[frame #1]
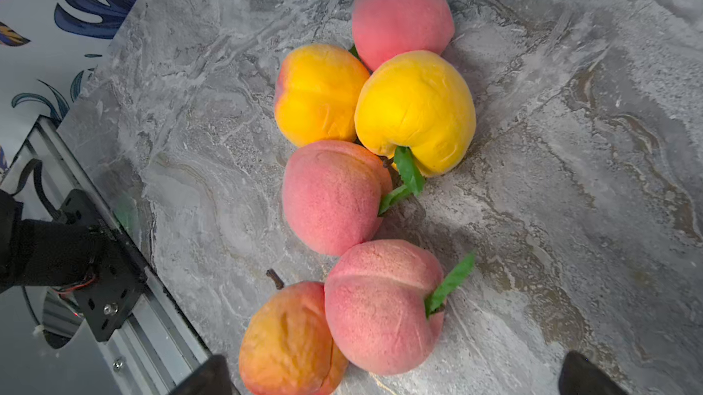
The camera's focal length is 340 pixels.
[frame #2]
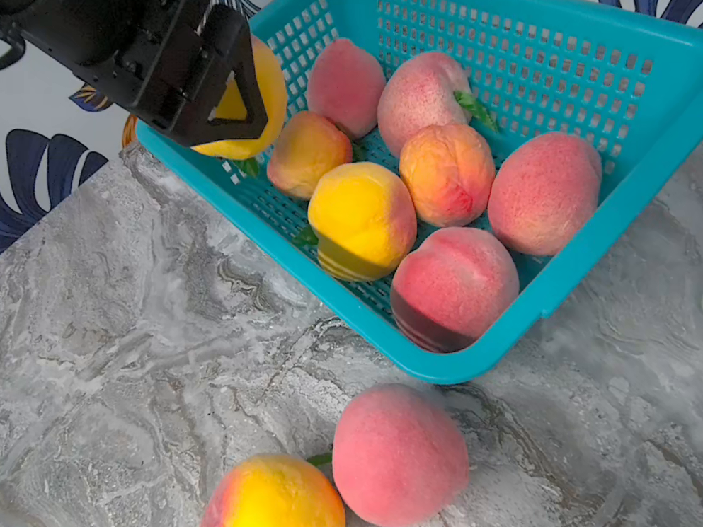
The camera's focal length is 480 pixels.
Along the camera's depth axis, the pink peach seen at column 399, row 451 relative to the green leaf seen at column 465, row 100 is closer.
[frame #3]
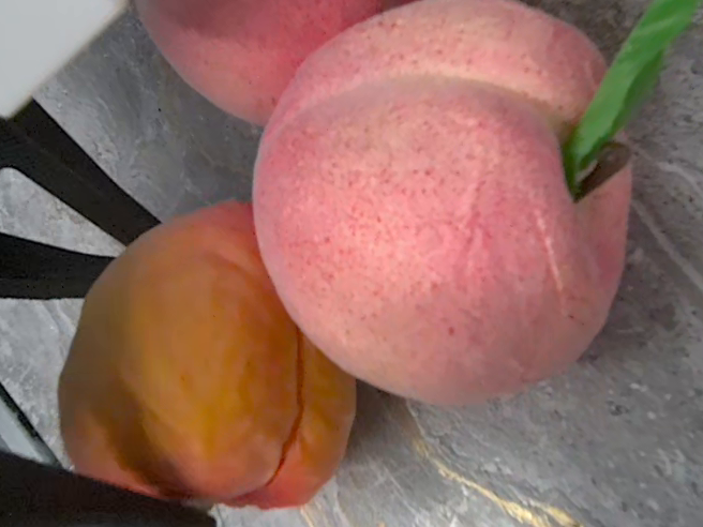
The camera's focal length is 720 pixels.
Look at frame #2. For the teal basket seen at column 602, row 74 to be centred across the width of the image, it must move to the left.
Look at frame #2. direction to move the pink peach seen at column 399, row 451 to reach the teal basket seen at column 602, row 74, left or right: right
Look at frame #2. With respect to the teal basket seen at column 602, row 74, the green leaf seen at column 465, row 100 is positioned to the left in the frame.
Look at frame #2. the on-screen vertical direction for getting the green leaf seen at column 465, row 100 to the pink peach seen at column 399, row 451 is down
